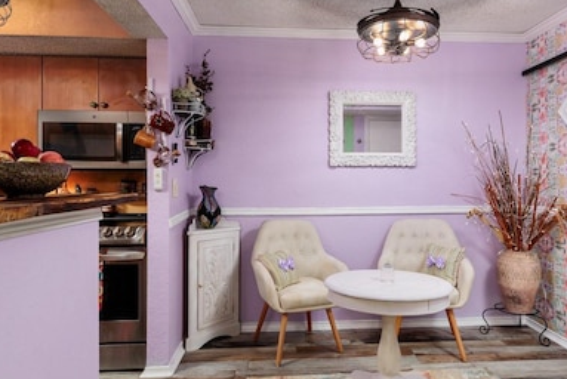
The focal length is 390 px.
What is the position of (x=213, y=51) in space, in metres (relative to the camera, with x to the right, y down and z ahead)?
(-0.59, -1.22, 3.46)

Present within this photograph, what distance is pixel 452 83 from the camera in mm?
3441

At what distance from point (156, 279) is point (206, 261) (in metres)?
0.47

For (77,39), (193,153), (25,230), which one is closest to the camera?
(25,230)

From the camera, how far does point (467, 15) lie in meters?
3.06

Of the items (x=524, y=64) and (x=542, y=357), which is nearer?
(x=542, y=357)

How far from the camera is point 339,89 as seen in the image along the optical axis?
345 centimetres

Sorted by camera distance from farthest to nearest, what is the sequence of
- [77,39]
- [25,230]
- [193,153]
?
1. [193,153]
2. [77,39]
3. [25,230]

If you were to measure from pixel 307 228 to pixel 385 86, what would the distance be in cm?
147

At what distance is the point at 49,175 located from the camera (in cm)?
128

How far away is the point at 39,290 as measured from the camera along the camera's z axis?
4.11 feet

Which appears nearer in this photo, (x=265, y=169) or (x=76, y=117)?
(x=76, y=117)

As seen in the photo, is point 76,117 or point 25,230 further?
point 76,117

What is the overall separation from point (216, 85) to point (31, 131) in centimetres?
146

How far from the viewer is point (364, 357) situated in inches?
112

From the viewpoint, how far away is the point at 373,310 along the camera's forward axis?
2.05 metres

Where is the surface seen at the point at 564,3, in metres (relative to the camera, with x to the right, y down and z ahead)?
(2.16, -1.42, 2.80)

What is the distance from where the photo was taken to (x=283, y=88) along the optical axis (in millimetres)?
3462

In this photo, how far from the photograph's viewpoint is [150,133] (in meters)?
2.67

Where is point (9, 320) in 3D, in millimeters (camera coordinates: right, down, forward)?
(-739, 356, 1121)

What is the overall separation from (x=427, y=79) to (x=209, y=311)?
2753mm

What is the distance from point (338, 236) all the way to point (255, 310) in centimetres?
98

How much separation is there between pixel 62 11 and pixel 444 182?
3221 millimetres
